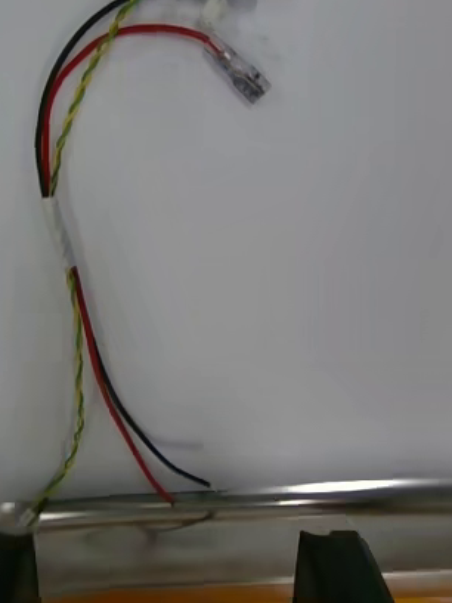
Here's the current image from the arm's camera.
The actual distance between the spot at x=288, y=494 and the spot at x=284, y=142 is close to 130 millimeters.
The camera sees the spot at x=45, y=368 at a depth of 201 millimeters.
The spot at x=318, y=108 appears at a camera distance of 172 millimeters.
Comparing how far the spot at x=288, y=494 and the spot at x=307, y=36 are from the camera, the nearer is the spot at x=307, y=36.
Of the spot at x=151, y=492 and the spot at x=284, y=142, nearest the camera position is the spot at x=284, y=142.
